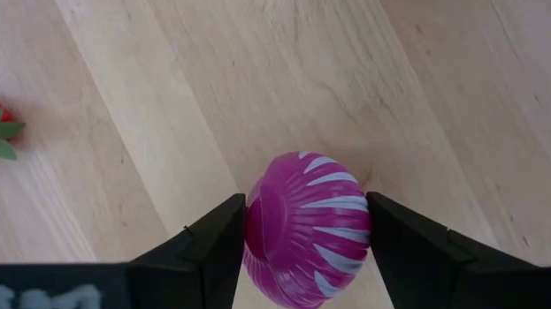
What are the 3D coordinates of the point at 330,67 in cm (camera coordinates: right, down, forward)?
(2.4, -3.8, 12.6)

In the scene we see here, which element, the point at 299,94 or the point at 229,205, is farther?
the point at 299,94

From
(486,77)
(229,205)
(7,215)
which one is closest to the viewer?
(229,205)

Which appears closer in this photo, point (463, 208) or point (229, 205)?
point (229, 205)

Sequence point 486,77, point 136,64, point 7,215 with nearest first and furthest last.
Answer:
point 486,77, point 136,64, point 7,215

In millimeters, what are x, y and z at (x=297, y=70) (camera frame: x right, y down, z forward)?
(10, -38, 128)

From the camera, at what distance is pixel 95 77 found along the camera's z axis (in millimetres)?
149

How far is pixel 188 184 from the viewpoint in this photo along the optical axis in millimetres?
143

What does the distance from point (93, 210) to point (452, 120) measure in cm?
18.3

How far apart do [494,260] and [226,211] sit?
0.216 feet

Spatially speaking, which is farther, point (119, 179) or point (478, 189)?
point (119, 179)

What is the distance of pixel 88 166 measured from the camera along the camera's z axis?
154 mm

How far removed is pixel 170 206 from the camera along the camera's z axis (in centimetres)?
14.6

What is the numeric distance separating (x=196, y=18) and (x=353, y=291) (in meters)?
0.148

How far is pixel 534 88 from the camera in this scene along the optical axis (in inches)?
4.38

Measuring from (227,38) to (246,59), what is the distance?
0.013 meters

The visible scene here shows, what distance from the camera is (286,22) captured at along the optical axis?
0.128m

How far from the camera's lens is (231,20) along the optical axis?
132 mm

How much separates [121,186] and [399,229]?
5.37 inches

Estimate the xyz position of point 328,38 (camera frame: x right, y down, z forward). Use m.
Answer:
(0.023, -0.051, 0.125)

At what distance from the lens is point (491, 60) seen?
11.3cm

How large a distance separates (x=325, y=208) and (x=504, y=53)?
97 millimetres

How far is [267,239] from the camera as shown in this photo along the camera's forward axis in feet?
0.308
